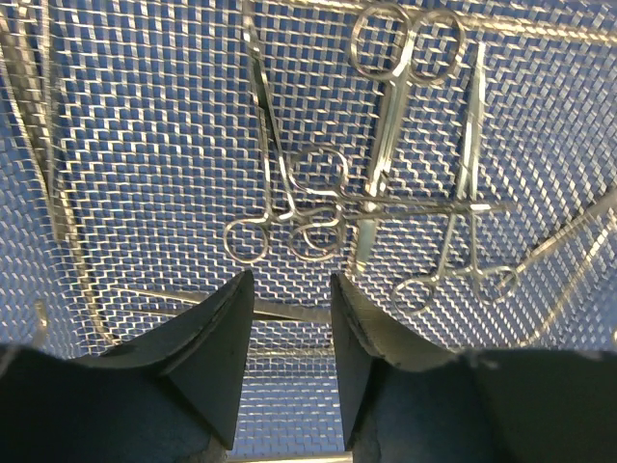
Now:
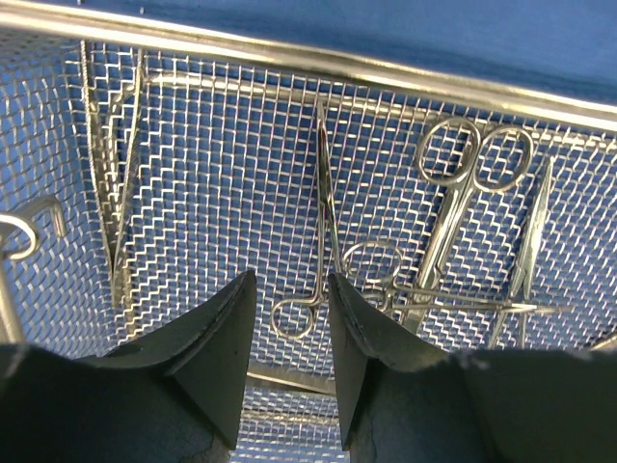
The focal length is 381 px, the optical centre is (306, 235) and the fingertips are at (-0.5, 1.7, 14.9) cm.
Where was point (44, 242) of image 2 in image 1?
out of view
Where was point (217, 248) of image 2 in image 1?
[159, 170]
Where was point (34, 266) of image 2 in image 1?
out of view
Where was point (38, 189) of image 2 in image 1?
out of view
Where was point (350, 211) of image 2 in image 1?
[290, 117]
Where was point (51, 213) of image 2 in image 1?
out of view
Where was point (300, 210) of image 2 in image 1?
[240, 119]
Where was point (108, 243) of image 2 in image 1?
[42, 173]
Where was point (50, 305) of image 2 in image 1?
out of view
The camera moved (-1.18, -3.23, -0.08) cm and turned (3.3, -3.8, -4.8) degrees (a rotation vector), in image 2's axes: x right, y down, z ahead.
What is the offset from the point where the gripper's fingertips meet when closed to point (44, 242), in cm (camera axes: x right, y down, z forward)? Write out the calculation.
Same point in image 1: out of view, so can't triangulate
Estimated depth ~ 14.6 cm
Right of the camera ~ -10.2 cm
Down from the camera ~ 0.3 cm
From the fingertips = (right, down, depth) - fingertips = (-10.2, 0.3, 14.6) - (-0.5, 1.7, 14.9) = (-9.7, -1.4, -0.3) cm
Between the fingers? no
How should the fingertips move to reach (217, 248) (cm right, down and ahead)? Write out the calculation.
Same point in image 1: (159, 170)
Lens distortion: small
Without the rotation = (159, 170) rotated by (-3.3, 3.8, 4.8) degrees = (193, 183)
Parallax in y = 183 - 248 = -65 px
Pixels from centre = 183 - 235 = -52 px
Depth = (focal length * move down - pixels from centre * move ahead) / parallax = (381 * (-3.23) - (-52) * (-0.08)) / (-65) = (-1230.63 - 4.16) / (-65) = -1234.79 / (-65) = 19.0 cm
Right of the camera = (x - centre x) * depth / focal length = (217 - 306) * 19.0 / 381 = -4.4 cm
Down from the camera = (y - centre y) * depth / focal length = (248 - 235) * 19.0 / 381 = 0.6 cm
From the fingertips = (right, down, depth) - fingertips = (-4.4, 0.6, 19.0) - (-0.5, 1.7, 14.9) = (-3.9, -1.1, 4.1) cm
Between the fingers? no
